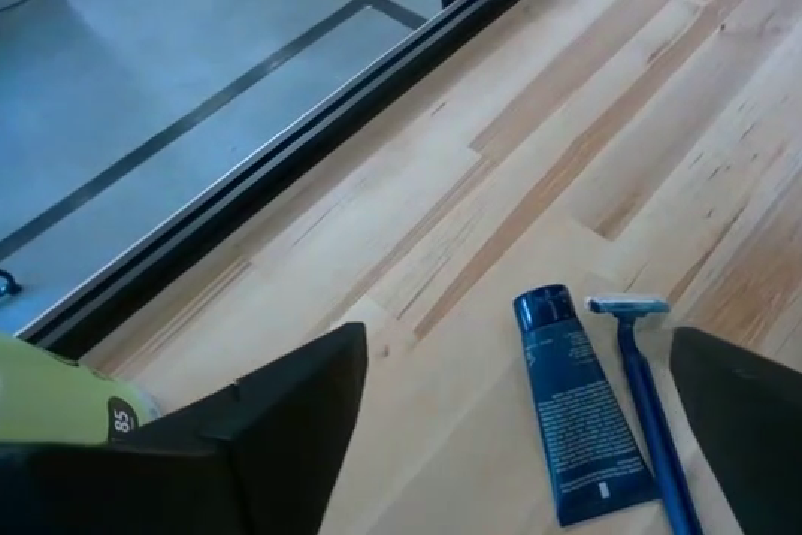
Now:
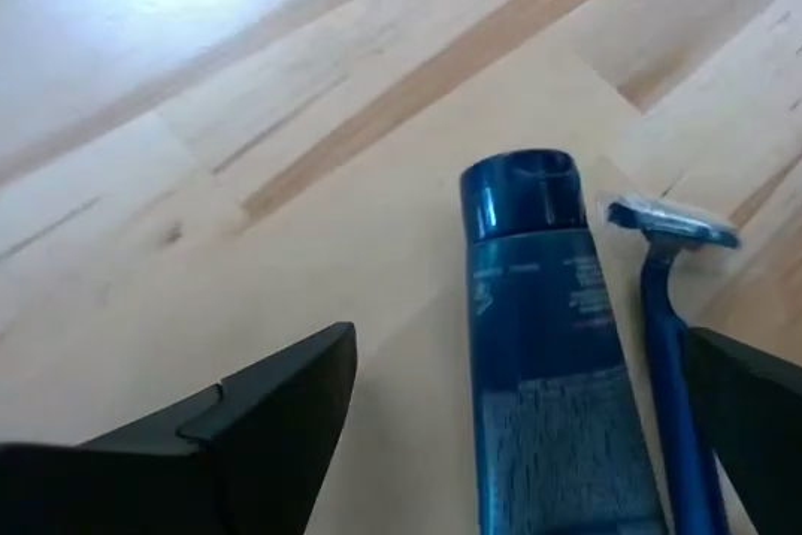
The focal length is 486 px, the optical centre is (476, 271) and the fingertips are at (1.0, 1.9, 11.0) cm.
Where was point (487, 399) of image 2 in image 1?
[540, 405]
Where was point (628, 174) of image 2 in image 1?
[607, 278]
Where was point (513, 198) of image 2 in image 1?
[536, 310]
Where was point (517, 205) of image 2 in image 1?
[539, 313]
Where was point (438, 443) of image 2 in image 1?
[522, 433]
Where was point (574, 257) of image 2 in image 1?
[569, 333]
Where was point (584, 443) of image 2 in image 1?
[590, 419]
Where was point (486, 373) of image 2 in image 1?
[537, 393]
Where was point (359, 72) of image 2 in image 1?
[455, 254]
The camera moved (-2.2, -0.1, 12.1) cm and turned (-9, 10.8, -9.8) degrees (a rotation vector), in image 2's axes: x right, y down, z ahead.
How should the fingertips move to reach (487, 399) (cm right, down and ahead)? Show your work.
In image 1: (540, 405)
Lens distortion: small
Without the rotation = (540, 405) rotated by (9, -10.8, 9.8) degrees = (431, 326)
Disparity in y = 326 − 399 = -73 px
Pixels from centre = 326 − 271 = 55 px
Depth = (focal length × move down − pixels from centre × move ahead) ÷ disparity = (486 × (-0.1) − 55 × 12.1) ÷ (-73) = (-48.6 − 665.5) ÷ (-73) = -714.1 ÷ (-73) = 9.8 cm
Right of the camera = (x − centre x) × depth ÷ focal length = (487 − 476) × 9.8 ÷ 486 = 0.2 cm
Down from the camera = (y − centre y) × depth ÷ focal length = (399 − 271) × 9.8 ÷ 486 = 2.6 cm
From the fingertips = (right, down, depth) − fingertips = (0.2, 2.6, 9.8) − (1.0, 1.9, 11.0) = (-0.8, 0.7, -1.2) cm
Between the fingers? yes
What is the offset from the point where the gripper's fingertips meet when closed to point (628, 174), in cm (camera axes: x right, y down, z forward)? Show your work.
In image 1: (607, 278)
Lens distortion: small
Without the rotation = (607, 278) rotated by (9, -10.8, 9.8) degrees = (517, 216)
Disparity in x = 517 − 628 = -111 px
Pixels from centre = 517 − 476 = 41 px
Depth = (focal length × move right − pixels from centre × move ahead) ÷ disparity = (486 × (-2.2) − 41 × 12.1) ÷ (-111) = (-1069.2 − 496.1) ÷ (-111) = -1565.3 ÷ (-111) = 14.1 cm
Right of the camera = (x − centre x) × depth ÷ focal length = (628 − 476) × 14.1 ÷ 486 = 4.4 cm
Down from the camera = (y − centre y) × depth ÷ focal length = (174 − 271) × 14.1 ÷ 486 = -2.8 cm
From the fingertips = (right, down, depth) − fingertips = (4.4, -2.8, 14.1) − (1.0, 1.9, 11.0) = (3.4, -4.7, 3.1) cm
Between the fingers? no
